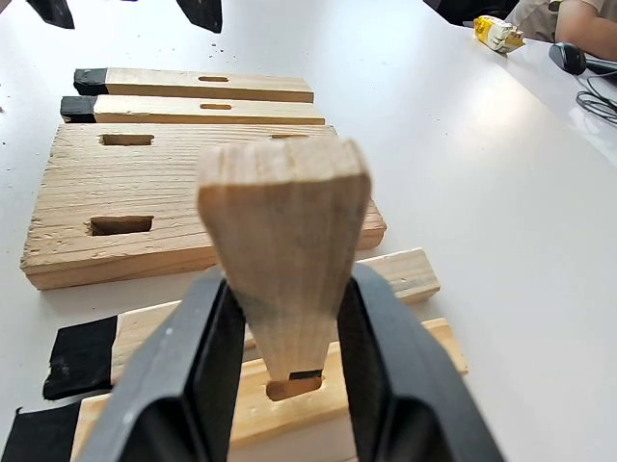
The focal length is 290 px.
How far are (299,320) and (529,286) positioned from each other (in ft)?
0.816

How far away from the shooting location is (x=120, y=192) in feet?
0.644

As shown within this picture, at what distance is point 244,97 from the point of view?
31.0cm

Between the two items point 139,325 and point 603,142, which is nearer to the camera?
point 139,325

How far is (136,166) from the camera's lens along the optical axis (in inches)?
8.34

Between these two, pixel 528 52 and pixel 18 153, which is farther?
pixel 528 52

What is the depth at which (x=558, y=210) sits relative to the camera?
0.313 metres

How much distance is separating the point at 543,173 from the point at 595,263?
0.127 m

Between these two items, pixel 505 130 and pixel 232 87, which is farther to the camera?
pixel 505 130

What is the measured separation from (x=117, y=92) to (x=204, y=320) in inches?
11.80

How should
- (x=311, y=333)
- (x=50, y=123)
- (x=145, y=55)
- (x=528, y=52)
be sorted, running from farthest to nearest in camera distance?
(x=528, y=52)
(x=145, y=55)
(x=50, y=123)
(x=311, y=333)

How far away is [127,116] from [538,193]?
419mm

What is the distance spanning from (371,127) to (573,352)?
0.280 m

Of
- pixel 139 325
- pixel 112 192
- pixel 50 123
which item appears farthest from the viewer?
pixel 50 123

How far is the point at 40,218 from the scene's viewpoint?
175 mm

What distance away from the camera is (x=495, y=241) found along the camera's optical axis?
0.270m

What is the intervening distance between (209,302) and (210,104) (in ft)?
0.853

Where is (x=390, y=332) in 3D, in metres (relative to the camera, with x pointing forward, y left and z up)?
(0.064, -0.020, -0.018)

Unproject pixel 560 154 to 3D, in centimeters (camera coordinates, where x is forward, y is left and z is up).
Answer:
(38.3, -34.1, 12.3)

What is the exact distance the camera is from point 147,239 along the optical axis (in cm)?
18.0

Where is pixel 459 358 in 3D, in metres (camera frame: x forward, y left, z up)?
(0.175, -0.095, -0.066)

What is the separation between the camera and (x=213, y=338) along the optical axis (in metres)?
0.065

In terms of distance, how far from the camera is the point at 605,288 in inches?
10.21
